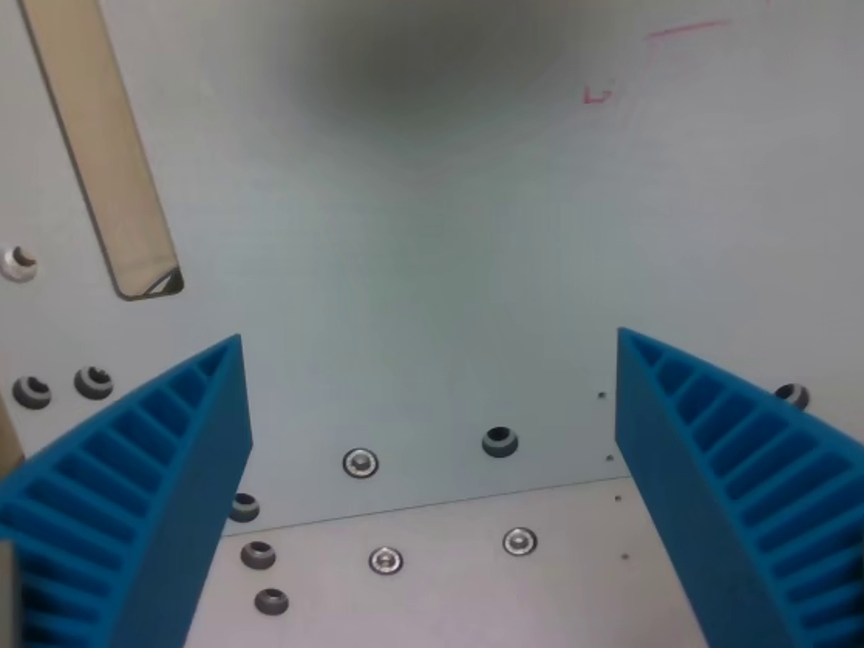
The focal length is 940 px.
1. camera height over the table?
The camera is at 40.0 cm.
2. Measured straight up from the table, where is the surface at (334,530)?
Its height is 0.0 cm.
